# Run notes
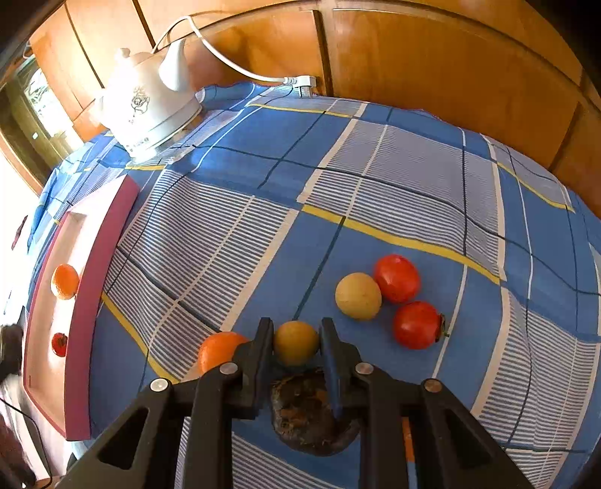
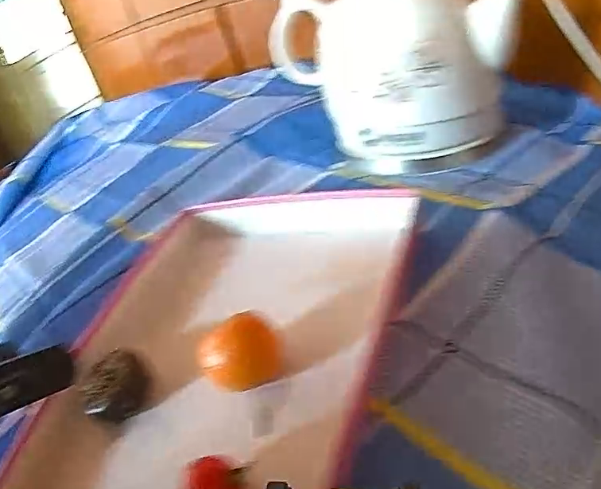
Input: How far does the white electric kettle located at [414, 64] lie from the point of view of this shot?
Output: Around 337 mm
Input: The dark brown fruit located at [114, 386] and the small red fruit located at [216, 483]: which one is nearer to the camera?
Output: The small red fruit
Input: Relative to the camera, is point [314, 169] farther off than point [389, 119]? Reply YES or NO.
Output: YES
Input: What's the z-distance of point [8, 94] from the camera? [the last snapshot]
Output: Around 3562 mm
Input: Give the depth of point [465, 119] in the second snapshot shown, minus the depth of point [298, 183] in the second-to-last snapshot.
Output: 176 mm
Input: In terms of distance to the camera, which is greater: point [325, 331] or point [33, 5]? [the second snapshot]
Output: Point [33, 5]
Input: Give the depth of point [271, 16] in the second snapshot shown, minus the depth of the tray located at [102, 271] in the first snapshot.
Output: 553 mm
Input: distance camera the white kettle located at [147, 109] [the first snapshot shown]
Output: Around 212 mm
